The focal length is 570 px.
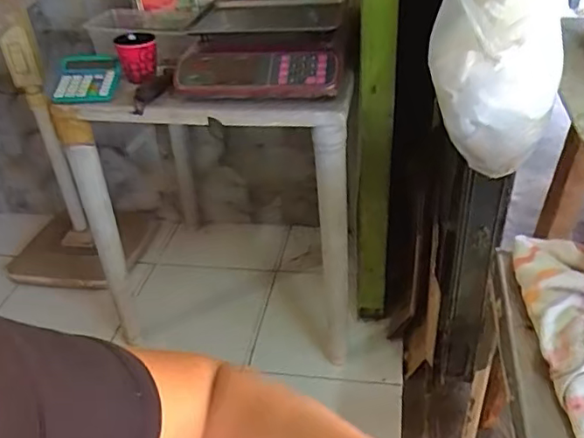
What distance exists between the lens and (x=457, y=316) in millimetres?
1283

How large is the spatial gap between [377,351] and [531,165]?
104.4 cm

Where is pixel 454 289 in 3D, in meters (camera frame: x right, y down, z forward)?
(0.360, 0.157, 1.245)

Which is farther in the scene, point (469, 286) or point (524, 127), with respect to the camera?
point (469, 286)

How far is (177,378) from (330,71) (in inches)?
30.92

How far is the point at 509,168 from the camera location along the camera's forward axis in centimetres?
85.9

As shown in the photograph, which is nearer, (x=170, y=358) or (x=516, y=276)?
(x=170, y=358)

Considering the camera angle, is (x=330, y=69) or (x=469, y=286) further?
(x=469, y=286)

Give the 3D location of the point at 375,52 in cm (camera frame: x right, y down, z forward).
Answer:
(17.1, -33.9, 116.1)

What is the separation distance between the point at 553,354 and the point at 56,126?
961mm

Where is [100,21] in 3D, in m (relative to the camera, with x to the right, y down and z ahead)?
(-0.412, -0.427, 1.262)

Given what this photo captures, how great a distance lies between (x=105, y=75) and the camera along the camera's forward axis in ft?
3.738

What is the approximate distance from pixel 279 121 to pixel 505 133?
40.6cm

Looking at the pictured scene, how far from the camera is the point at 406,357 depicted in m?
1.397

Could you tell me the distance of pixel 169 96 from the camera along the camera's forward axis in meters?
1.089

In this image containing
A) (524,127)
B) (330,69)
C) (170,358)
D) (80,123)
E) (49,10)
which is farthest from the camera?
(49,10)

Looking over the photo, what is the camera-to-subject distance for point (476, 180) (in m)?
1.071

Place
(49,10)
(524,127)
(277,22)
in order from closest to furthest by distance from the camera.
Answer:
(524,127) < (277,22) < (49,10)

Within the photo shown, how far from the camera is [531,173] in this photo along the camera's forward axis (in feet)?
6.832

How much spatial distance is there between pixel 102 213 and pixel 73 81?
0.286 metres

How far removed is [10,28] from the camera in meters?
1.391

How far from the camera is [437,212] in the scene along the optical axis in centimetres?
119.5

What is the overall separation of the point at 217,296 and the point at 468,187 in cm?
86.4
